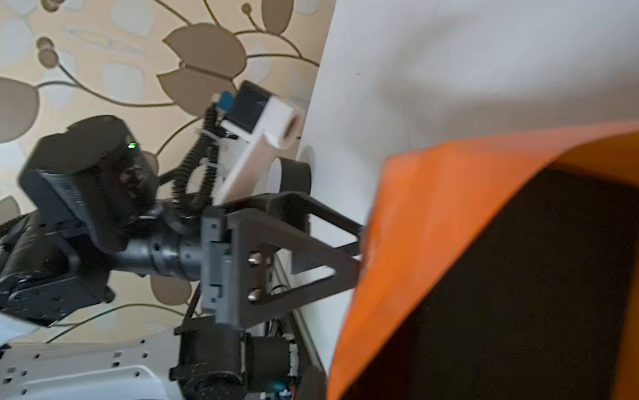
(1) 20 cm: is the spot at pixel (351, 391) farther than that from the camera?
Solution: no
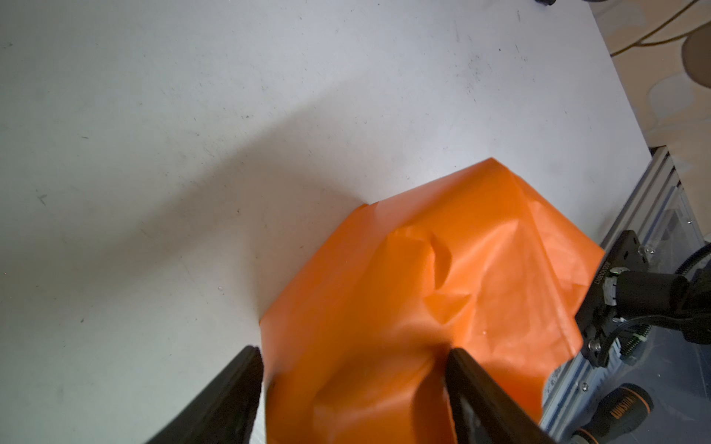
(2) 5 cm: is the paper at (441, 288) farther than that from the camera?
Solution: yes
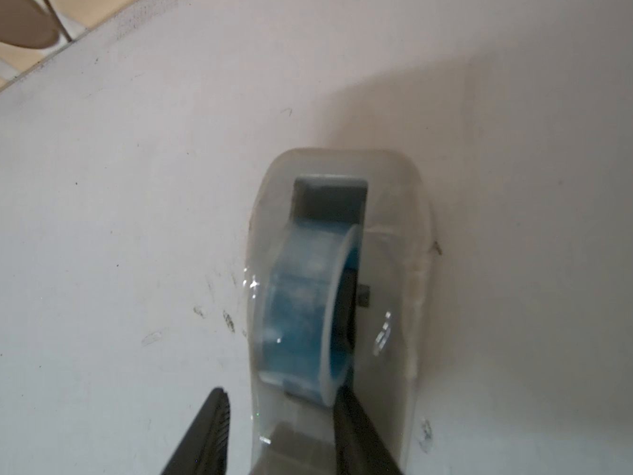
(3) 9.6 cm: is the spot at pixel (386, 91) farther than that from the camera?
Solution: yes
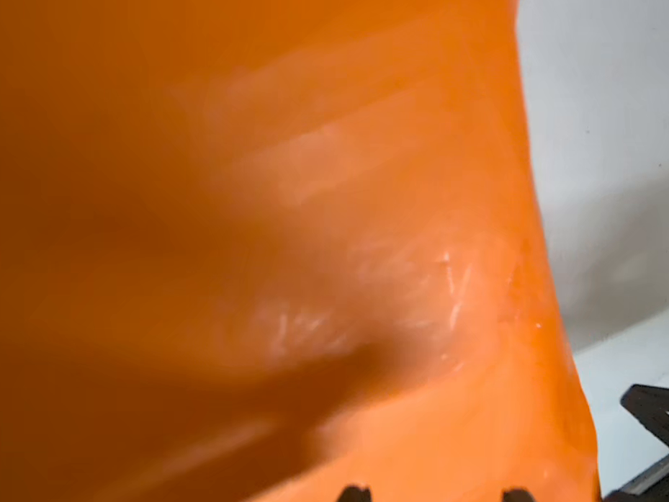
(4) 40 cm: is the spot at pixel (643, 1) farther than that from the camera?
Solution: no
